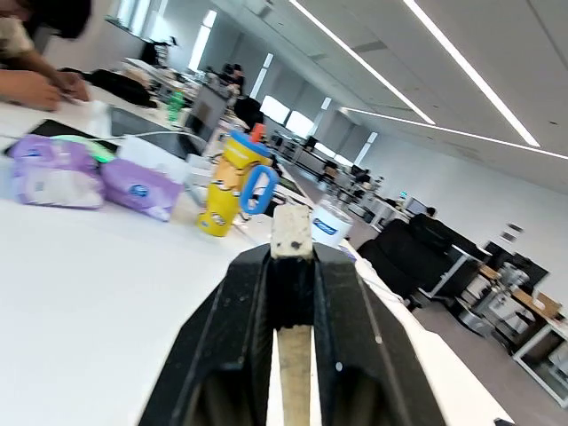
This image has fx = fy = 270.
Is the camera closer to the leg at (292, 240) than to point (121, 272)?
yep
